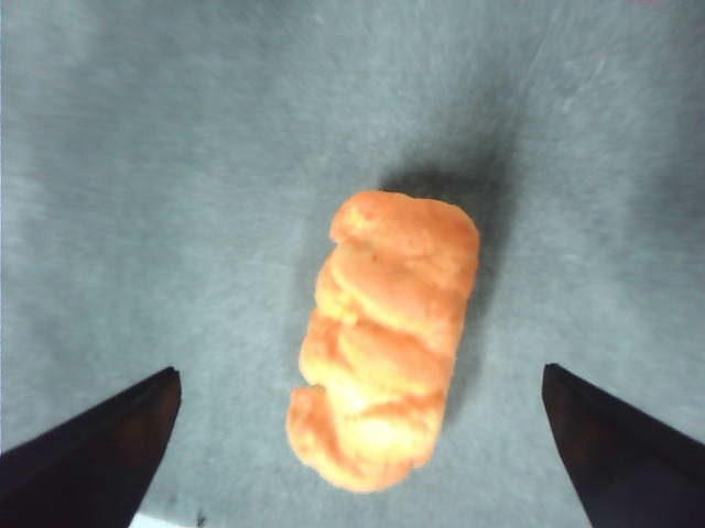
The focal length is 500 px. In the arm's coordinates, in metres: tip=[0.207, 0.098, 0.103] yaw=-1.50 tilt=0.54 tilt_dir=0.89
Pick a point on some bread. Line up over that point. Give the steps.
Bread: at (384, 338)
Where the gripper would land: (410, 355)
Gap right in the picture ≈ -0.009 m
Gap up in the picture ≈ 0.005 m
Picture right, in the arm's axes = (cos(yaw), sin(yaw)) = (cos(-1.50), sin(-1.50)) = (0.071, -0.997)
Picture up, in the arm's axes = (-sin(yaw), cos(yaw)) = (0.997, 0.071)
Move = gap right × picture right + gap up × picture up = -0.009 × (0.071, -0.997) + 0.005 × (0.997, 0.071) = (0.004, 0.009) m
New position = tip + move = (0.207, 0.098) + (0.004, 0.009) = (0.211, 0.107) m
Distance to move = √(0.004² + 0.009²) = 0.010 m
Lined up before moving (within 0.02 m)? 0.010 < 0.02, so yes
